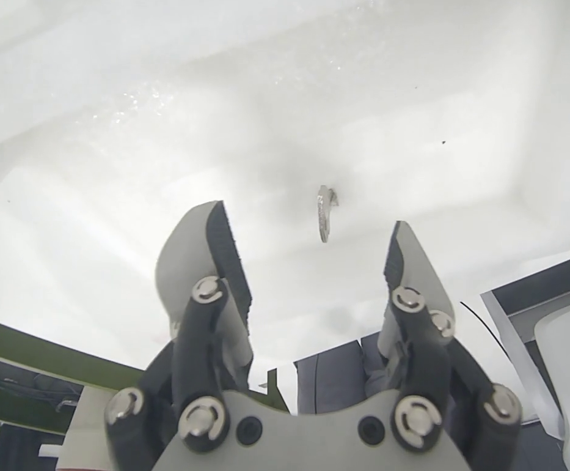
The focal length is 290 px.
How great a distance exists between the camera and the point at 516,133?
12.9cm

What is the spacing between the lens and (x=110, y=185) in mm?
155

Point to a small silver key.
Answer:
[324,211]

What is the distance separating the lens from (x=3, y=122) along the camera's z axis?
0.432 feet

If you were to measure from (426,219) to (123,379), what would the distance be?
45.5 centimetres

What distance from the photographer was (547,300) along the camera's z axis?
0.510 m

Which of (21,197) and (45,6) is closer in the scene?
(45,6)

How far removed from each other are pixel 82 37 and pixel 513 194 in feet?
0.724

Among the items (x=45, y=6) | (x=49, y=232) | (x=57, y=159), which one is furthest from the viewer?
(x=49, y=232)

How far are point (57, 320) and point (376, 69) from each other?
0.305m

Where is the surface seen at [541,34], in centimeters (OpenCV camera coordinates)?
(10.4, -8.2, 10.0)

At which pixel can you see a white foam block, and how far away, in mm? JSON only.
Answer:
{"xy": [352, 71], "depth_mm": 114}

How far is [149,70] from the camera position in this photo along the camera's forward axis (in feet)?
0.382

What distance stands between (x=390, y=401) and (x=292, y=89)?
115 mm

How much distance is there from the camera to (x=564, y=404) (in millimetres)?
346

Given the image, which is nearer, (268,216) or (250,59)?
(250,59)

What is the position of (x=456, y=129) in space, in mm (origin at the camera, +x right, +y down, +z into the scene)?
(82, -51, 129)

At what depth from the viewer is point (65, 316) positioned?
25.3 centimetres

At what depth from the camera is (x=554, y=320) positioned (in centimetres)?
41.0
